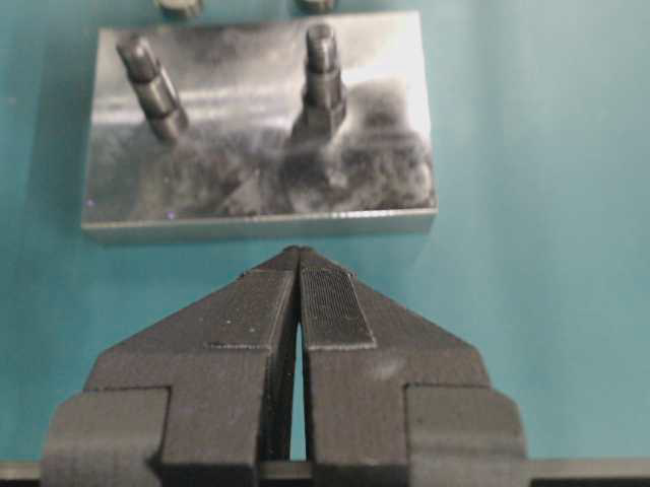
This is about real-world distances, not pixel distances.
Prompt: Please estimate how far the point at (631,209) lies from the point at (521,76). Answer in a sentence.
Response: Taking depth into account, the point at (631,209) and the point at (521,76) are 8.0 centimetres apart.

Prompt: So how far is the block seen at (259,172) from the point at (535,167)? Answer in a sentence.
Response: The Euclidean distance from the block seen at (259,172) to the point at (535,167) measures 12.4 centimetres.

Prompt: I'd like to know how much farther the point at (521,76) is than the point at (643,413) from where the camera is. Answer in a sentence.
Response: With the point at (643,413) set to zero depth, the point at (521,76) sits at 5.3 centimetres.

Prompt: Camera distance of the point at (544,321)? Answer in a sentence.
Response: The z-distance from the camera to the point at (544,321) is 26.8 centimetres.

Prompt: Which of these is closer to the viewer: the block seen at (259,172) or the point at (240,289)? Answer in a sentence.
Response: Depth-wise, of the block seen at (259,172) and the point at (240,289), the nearer is the point at (240,289).

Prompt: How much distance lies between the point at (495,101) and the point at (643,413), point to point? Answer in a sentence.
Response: The distance from the point at (495,101) to the point at (643,413) is 14.9 centimetres.

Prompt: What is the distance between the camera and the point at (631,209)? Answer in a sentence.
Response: Looking through the camera, the point at (631,209) is about 28.2 centimetres away.

